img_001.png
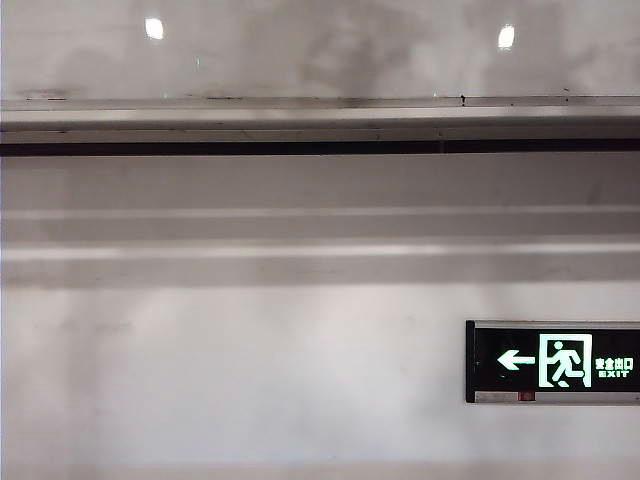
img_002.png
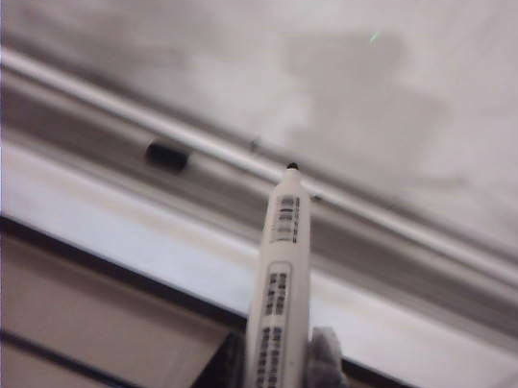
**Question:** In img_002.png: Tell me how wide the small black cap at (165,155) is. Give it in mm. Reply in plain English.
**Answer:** Around 21 millimeters across.

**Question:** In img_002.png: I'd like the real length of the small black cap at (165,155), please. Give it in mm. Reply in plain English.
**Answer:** Roughly 36 millimeters.

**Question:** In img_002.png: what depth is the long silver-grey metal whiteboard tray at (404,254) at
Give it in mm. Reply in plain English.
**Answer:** Somewhere near 399 millimeters.

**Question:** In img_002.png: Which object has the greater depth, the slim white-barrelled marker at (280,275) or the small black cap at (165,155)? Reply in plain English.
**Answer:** The small black cap is further.

